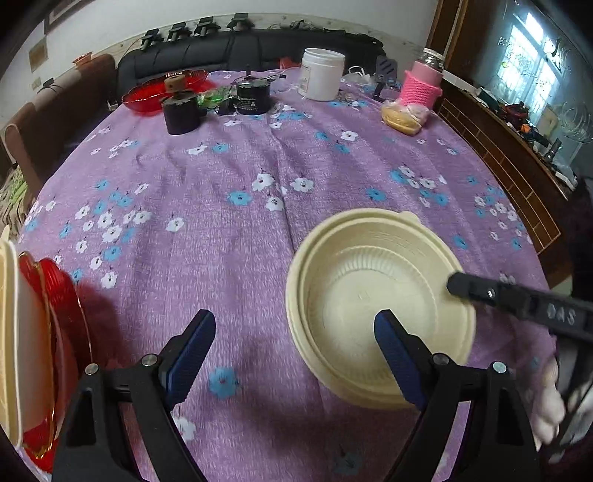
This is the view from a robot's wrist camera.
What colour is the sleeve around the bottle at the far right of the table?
It is pink.
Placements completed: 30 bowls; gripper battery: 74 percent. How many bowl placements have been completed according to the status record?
According to the record, 30 bowl placements have been completed.
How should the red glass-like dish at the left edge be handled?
It should be gripped gently and kept level, as it may be breakable.
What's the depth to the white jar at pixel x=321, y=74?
Approx. 33.8 centimetres
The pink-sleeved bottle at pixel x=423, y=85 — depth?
Approx. 31.6 centimetres
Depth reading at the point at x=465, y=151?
Approx. 35.5 centimetres
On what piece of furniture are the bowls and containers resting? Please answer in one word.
Table
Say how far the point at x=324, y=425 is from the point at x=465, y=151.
Approx. 53.5 centimetres
